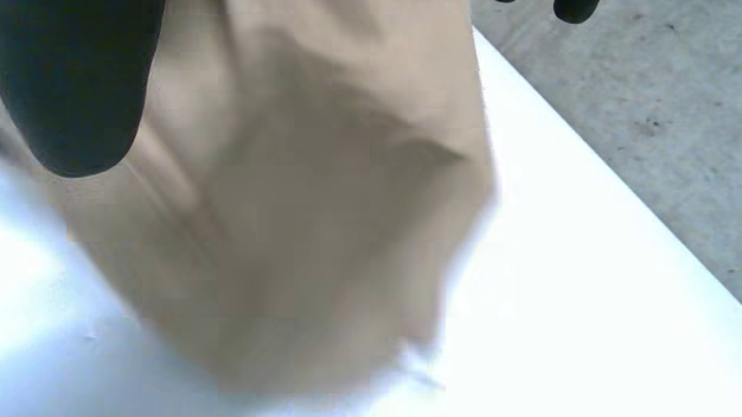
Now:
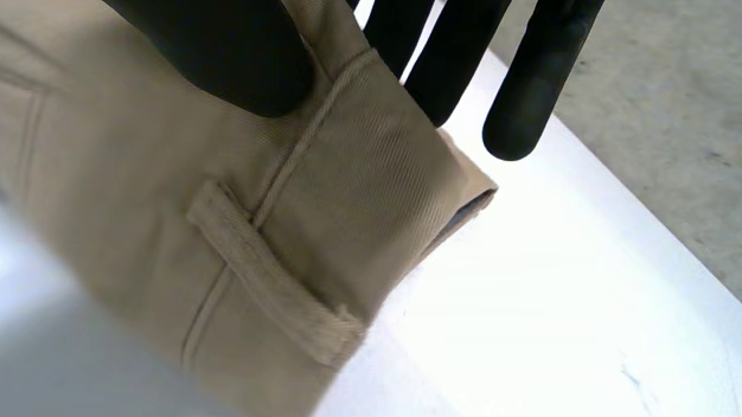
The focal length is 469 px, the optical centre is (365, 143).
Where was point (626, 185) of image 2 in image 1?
[706, 266]
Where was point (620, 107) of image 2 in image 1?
[700, 176]
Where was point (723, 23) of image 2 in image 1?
out of view
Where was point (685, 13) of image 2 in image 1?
out of view
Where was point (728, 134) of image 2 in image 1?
out of view
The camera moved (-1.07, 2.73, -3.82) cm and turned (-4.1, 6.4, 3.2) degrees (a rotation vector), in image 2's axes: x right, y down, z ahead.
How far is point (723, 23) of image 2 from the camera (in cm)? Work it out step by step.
Same point in image 1: out of view, so can't triangulate
Depth ≈ 55.3 cm
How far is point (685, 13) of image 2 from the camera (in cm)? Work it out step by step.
Same point in image 1: out of view, so can't triangulate
Depth ≈ 56.8 cm
